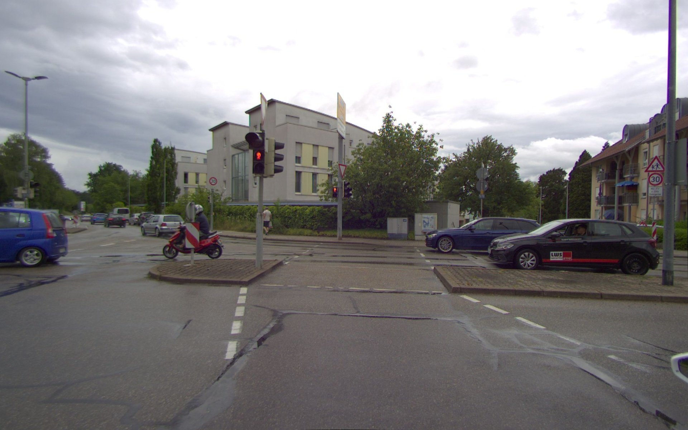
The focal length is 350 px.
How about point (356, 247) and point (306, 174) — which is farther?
point (306, 174)

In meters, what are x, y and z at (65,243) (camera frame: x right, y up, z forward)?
(-7.17, -0.65, 9.00)

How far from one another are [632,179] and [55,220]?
4409 cm

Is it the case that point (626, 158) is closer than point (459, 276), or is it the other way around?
point (459, 276)

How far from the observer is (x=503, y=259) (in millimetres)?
10626

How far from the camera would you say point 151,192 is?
191 ft

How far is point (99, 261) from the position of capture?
8.13m

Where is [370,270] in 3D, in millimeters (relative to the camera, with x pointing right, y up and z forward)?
(543, -1151, 8007)

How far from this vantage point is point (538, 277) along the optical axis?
7358 mm

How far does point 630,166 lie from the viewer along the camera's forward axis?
35.5 metres

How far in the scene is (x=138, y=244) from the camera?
12209mm

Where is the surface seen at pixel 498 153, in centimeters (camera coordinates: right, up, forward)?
(1739, 699, 4042)

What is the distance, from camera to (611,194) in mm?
40285

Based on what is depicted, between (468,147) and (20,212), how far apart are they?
4108cm

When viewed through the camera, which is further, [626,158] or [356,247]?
[626,158]

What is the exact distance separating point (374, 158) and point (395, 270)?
11780mm

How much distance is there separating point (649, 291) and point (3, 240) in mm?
13895

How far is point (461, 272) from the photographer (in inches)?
300

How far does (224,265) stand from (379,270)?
343 cm

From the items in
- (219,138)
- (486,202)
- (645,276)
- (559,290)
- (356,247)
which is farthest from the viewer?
(219,138)

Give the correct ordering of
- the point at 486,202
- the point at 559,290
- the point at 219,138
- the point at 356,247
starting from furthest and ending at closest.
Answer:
the point at 219,138, the point at 486,202, the point at 356,247, the point at 559,290

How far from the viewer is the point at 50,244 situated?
8.88 metres

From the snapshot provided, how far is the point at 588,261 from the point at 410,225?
36.4 feet
